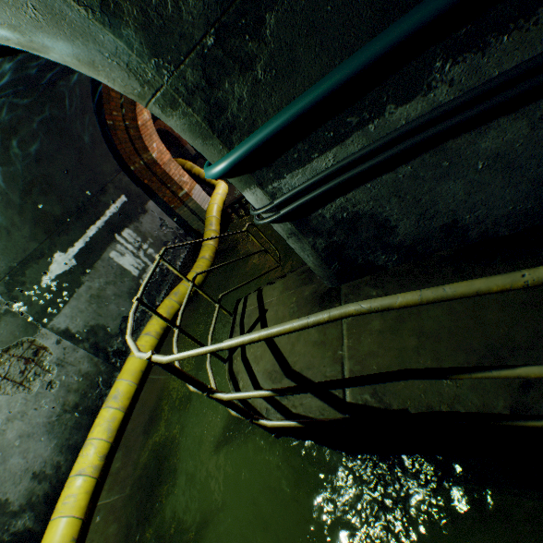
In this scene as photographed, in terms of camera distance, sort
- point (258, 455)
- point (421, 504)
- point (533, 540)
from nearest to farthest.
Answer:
point (533, 540) → point (421, 504) → point (258, 455)

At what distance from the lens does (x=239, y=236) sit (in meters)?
7.70

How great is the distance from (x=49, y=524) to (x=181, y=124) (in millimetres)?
5025

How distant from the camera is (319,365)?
2543mm

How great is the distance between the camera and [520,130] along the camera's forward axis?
171cm

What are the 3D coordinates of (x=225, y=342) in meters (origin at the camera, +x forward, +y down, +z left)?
(1.39, 0.33, 0.21)

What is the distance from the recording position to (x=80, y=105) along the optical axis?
584cm

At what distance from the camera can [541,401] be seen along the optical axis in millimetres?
1540

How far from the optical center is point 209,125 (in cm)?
200

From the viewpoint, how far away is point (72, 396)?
4.85 meters

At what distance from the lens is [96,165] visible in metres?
6.57

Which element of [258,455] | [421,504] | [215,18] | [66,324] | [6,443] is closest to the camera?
[215,18]

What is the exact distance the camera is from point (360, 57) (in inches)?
59.9

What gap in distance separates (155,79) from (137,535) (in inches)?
194

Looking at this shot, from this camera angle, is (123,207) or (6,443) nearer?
(6,443)

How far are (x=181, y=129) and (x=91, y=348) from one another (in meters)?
4.89

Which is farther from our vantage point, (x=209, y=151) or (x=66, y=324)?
(x=66, y=324)

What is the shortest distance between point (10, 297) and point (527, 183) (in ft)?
21.2

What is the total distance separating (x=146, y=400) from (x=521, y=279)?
5849mm

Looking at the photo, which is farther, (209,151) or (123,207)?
(123,207)

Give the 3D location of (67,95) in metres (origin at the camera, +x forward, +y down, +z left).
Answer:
(5.37, -3.28, 3.80)

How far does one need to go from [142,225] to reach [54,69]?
11.6 ft

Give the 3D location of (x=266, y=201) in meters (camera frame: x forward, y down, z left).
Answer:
(2.43, -0.58, 0.04)
